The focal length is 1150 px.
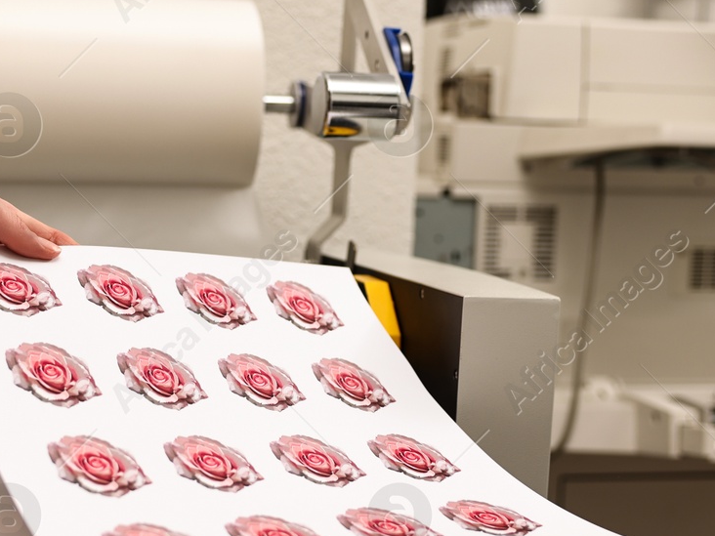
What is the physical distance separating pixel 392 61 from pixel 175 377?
1.40ft

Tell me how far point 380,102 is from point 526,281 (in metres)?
0.89

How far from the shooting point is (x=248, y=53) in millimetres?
1061

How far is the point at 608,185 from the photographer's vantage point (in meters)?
1.91

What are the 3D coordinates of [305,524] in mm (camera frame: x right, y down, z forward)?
(-30, 150, 667)

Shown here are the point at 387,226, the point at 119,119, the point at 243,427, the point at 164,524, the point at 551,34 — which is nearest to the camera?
the point at 164,524

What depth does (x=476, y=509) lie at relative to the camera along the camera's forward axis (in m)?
0.72

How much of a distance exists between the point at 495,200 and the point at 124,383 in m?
1.20

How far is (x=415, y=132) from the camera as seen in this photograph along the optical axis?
1.46 meters

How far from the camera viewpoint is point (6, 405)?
68 cm

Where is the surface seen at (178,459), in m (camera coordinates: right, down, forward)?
(-0.11, 0.12, 0.70)

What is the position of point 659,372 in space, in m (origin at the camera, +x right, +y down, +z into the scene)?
(0.48, 0.17, 1.94)

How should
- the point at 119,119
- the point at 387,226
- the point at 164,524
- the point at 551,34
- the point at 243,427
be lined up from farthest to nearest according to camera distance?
the point at 551,34 > the point at 387,226 > the point at 119,119 > the point at 243,427 > the point at 164,524

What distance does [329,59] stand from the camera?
57.5 inches

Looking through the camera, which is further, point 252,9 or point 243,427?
point 252,9

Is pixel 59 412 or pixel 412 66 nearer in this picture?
pixel 59 412

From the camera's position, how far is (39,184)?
1.04 meters

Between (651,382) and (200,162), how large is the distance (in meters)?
1.10

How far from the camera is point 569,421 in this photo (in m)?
1.79

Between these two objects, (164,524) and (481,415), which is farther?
(481,415)

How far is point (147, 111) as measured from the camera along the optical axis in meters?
1.03

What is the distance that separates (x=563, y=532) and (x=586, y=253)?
1.24m

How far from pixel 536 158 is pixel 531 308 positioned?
104 cm
